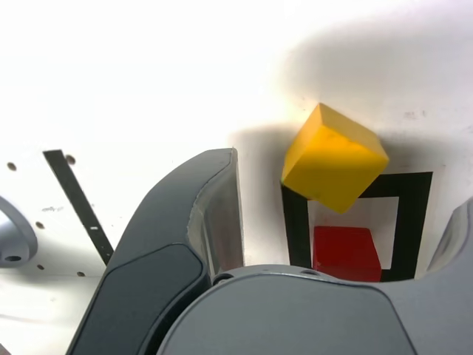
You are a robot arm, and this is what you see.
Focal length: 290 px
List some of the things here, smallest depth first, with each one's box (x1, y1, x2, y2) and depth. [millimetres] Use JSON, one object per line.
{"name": "yellow cube", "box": [282, 104, 389, 213], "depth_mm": 149}
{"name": "red cube", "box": [313, 226, 381, 282], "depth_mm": 196}

